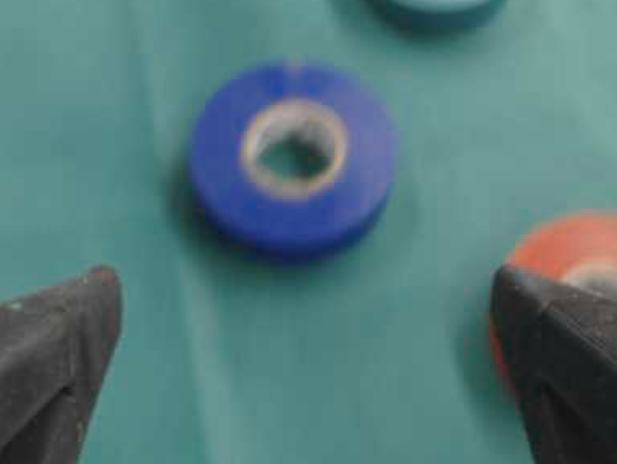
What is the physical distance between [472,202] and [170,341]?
0.124m

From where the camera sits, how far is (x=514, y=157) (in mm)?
398

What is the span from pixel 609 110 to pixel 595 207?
0.149ft

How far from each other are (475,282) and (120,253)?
0.424 ft

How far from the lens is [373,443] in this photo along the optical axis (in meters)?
0.344

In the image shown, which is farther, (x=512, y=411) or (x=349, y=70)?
(x=349, y=70)

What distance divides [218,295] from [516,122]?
137 mm

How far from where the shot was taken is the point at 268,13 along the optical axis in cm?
42.6

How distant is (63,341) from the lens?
0.136 meters

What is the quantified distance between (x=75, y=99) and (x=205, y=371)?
0.408ft

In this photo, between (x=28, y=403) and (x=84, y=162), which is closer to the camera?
(x=28, y=403)

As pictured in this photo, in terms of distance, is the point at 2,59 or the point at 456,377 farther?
the point at 2,59

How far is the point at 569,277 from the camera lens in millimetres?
354

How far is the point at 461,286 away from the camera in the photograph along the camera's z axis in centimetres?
37.2

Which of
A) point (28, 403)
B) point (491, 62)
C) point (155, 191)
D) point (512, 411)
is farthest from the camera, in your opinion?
point (491, 62)

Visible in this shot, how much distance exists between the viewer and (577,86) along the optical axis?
0.415m

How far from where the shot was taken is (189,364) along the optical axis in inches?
13.93

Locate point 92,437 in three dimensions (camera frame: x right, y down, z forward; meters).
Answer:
(-0.072, 0.068, 0.340)

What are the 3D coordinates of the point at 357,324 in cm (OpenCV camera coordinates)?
(1.7, 3.3, 36.4)

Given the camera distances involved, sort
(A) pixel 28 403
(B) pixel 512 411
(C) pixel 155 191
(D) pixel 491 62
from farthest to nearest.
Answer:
(D) pixel 491 62 → (C) pixel 155 191 → (B) pixel 512 411 → (A) pixel 28 403

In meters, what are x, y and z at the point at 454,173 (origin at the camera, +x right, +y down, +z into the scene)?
(0.056, -0.022, 0.394)

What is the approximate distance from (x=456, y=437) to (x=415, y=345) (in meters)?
0.035

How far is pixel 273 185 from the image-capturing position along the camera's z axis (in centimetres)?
36.8
